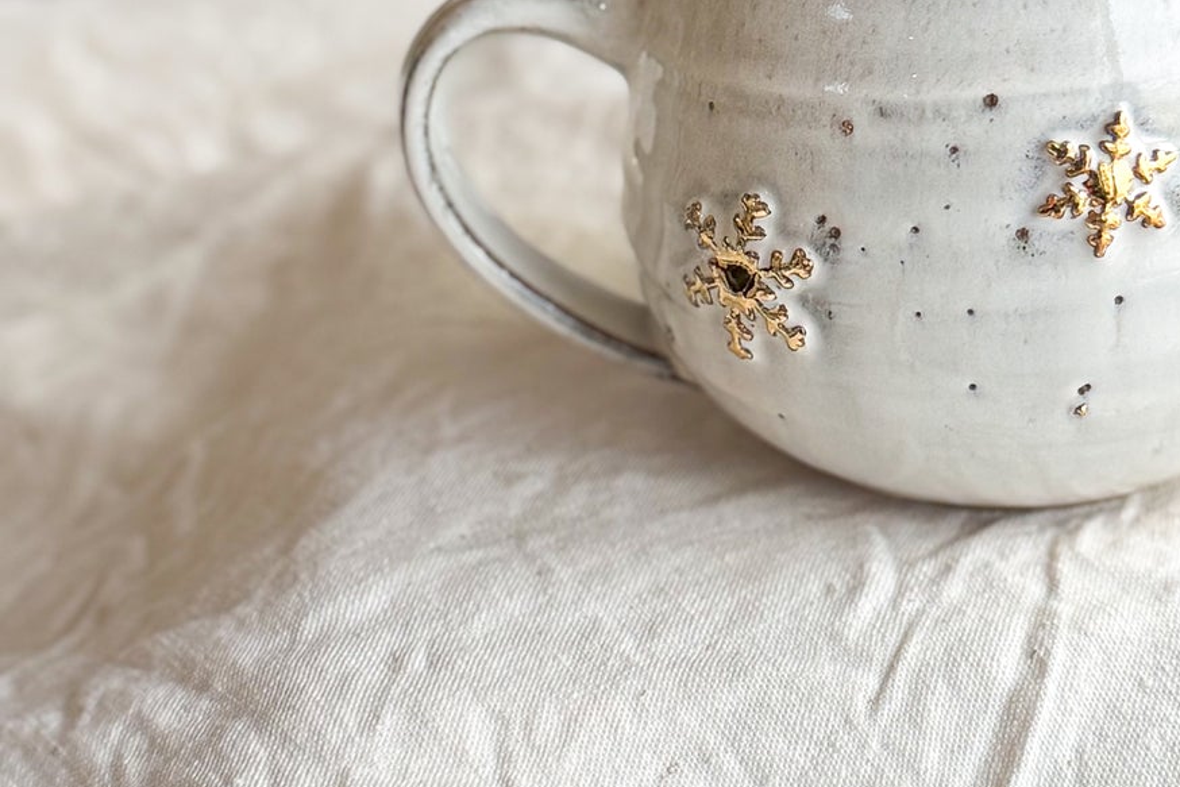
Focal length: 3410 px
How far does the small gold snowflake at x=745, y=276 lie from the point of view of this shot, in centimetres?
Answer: About 41.5 centimetres from the camera.
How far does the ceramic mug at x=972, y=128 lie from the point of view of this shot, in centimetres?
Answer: About 40.3 centimetres from the camera.
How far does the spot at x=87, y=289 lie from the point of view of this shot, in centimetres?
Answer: About 53.5 centimetres from the camera.
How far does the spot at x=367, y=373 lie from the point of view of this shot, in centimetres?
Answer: About 47.8 centimetres from the camera.
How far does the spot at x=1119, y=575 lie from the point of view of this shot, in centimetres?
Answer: About 42.7 centimetres from the camera.
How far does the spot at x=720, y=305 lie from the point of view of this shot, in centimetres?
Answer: About 41.9 centimetres from the camera.
